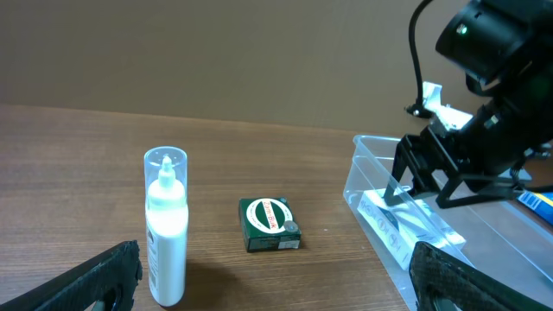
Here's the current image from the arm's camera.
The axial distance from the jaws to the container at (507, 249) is 16.4 centimetres.
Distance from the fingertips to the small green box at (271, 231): 22.5 centimetres.
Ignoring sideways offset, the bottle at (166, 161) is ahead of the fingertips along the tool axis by 10.7 centimetres.
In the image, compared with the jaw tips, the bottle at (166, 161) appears higher.
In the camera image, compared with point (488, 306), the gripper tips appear higher.
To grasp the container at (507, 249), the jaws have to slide right.
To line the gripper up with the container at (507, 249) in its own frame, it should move 25.8 centimetres to the right and 15.9 centimetres down.
